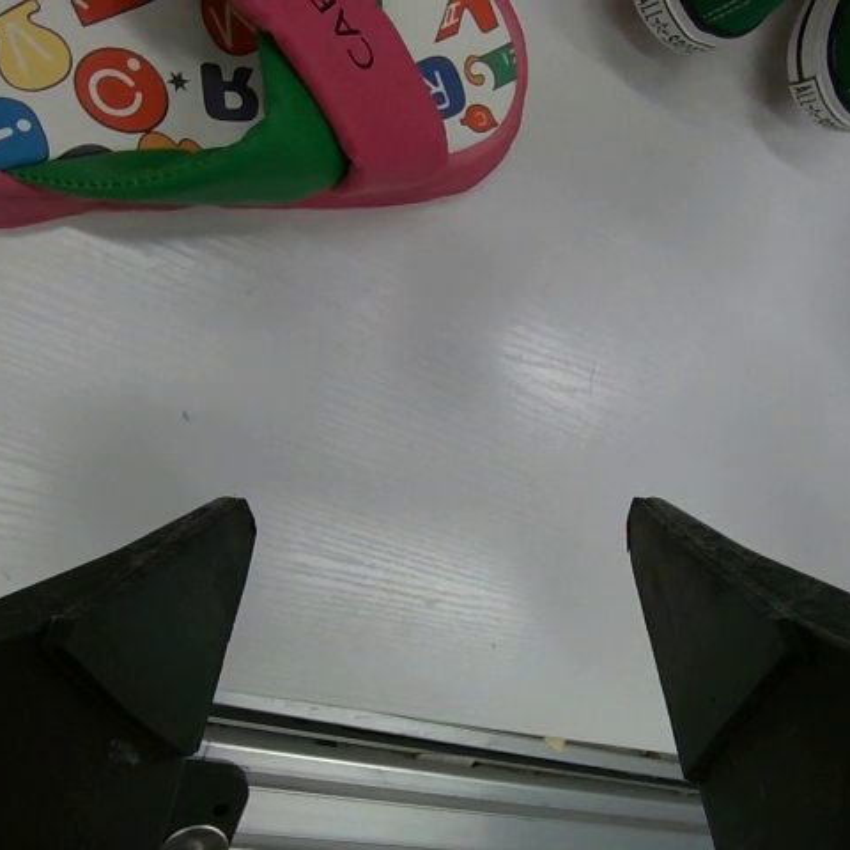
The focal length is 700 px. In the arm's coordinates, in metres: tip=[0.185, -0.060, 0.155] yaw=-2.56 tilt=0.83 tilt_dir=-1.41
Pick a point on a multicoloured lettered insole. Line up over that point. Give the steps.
Multicoloured lettered insole: pixel (6, 84)
Going straight down, the gripper lands at: (302, 422)
Offset right in the picture ≈ -0.089 m
Offset up in the picture ≈ 0.110 m
Picture right, in the arm's axes = (cos(yaw), sin(yaw)) = (cos(-2.56), sin(-2.56)) = (-0.836, -0.549)
Picture up, in the arm's axes = (-sin(yaw), cos(yaw)) = (0.549, -0.836)
Move = offset right × picture right + offset up × picture up = -0.089 × (-0.836, -0.549) + 0.110 × (0.549, -0.836) = (0.135, -0.043) m
New position = tip + move = (0.185, -0.060) + (0.135, -0.043) = (0.320, -0.103) m
Length of the move = √(0.135² + (-0.043)²) = 0.142 m
Already lined up (within 0.02 m)? 0.142 ≥ 0.02, so no
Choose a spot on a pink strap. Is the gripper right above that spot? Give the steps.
Pink strap: pixel (344, 45)
Going straight down, the gripper lands at: (302, 422)
Offset right in the picture ≈ 0.000 m
Offset up in the picture ≈ 0.118 m
Picture right, in the arm's axes = (cos(yaw), sin(yaw)) = (cos(-2.56), sin(-2.56)) = (-0.836, -0.549)
Picture up, in the arm's axes = (-sin(yaw), cos(yaw)) = (0.549, -0.836)
Move = offset right × picture right + offset up × picture up = 0.000 × (-0.836, -0.549) + 0.118 × (0.549, -0.836) = (0.065, -0.099) m
New position = tip + move = (0.185, -0.060) + (0.065, -0.099) = (0.250, -0.159) m
Length of the move = √(0.065² + (-0.099)²) = 0.118 m
Lined up (within 0.02 m)? 0.118 ≥ 0.02, so no
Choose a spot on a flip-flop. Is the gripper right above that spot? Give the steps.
Flip-flop: pixel (73, 107)
Going straight down, the gripper lands at: (302, 422)
Offset right in the picture ≈ -0.073 m
Offset up in the picture ≈ 0.106 m
Picture right, in the arm's axes = (cos(yaw), sin(yaw)) = (cos(-2.56), sin(-2.56)) = (-0.836, -0.549)
Picture up, in the arm's axes = (-sin(yaw), cos(yaw)) = (0.549, -0.836)
Move = offset right × picture right + offset up × picture up = -0.073 × (-0.836, -0.549) + 0.106 × (0.549, -0.836) = (0.119, -0.049) m
New position = tip + move = (0.185, -0.060) + (0.119, -0.049) = (0.304, -0.109) m
Length of the move = √(0.119² + (-0.049)²) = 0.129 m
Lined up (within 0.02 m)? 0.129 ≥ 0.02, so no
